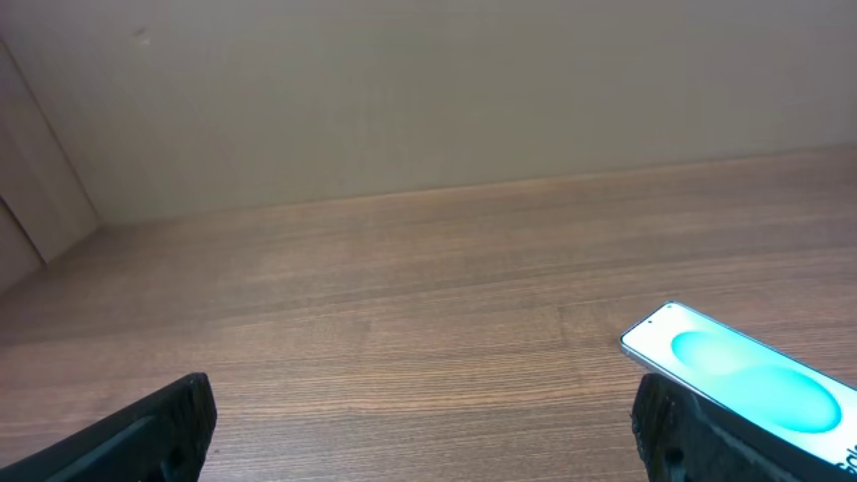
distance left right from fingers to the phone?
Answer:
Right 22.0 cm
Which direction along the image's vertical axis must the gripper shift to point at the phone?
Answer:
Down
Would moving the gripper 6 cm in its pointing direction leave it still before the phone? Reply YES or NO.
Answer:
YES
